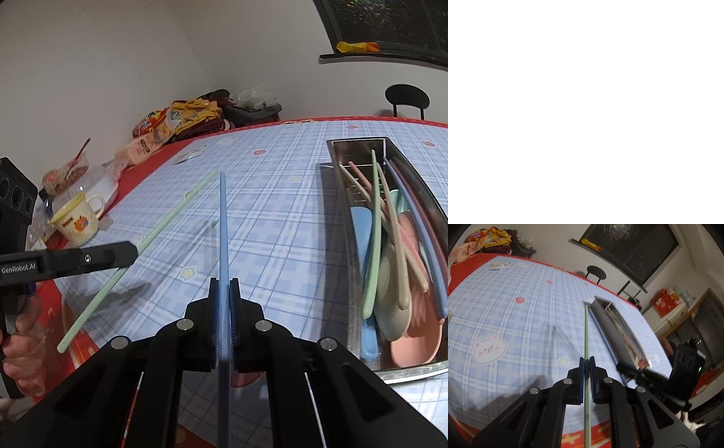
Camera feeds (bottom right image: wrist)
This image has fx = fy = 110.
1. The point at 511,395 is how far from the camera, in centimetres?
10 centimetres
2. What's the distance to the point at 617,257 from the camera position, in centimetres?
118 centimetres
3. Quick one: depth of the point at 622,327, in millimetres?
350 millimetres
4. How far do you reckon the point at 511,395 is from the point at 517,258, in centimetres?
55 centimetres
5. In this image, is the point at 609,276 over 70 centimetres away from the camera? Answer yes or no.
Yes
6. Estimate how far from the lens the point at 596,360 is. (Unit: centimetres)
23 centimetres
